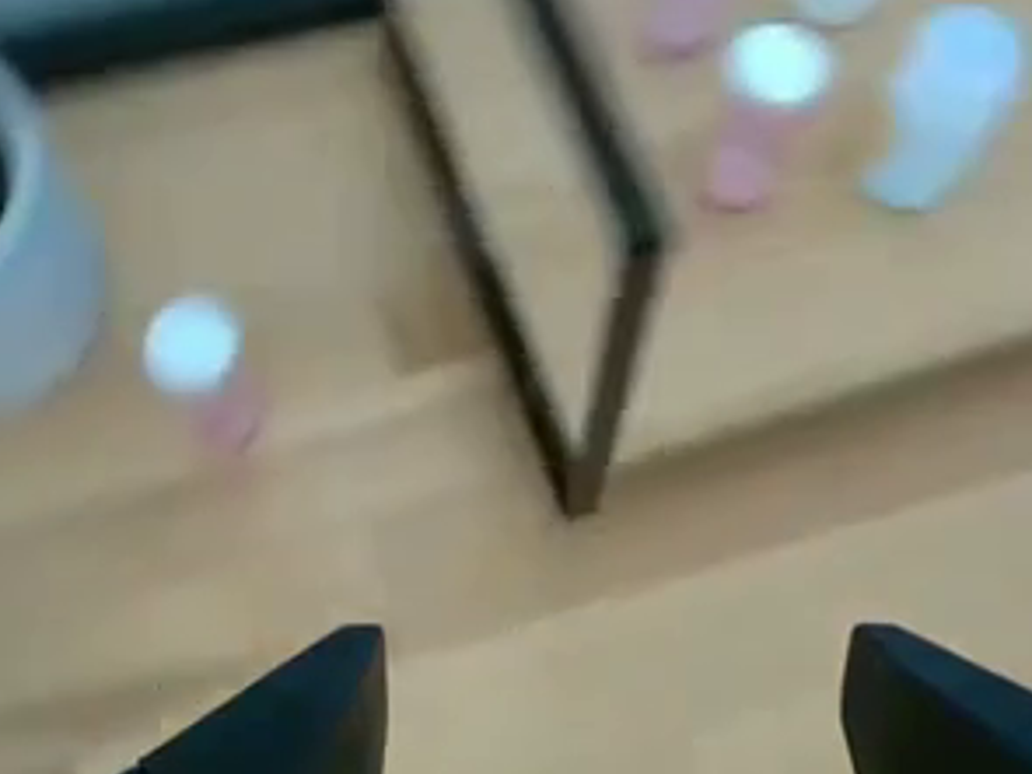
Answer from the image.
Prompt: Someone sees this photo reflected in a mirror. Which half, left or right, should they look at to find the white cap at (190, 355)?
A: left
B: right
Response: B

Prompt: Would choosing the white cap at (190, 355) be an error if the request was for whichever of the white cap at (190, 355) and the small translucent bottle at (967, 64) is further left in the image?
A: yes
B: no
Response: B

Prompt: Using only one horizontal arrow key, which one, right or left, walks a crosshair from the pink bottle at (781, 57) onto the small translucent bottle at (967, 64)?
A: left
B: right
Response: B

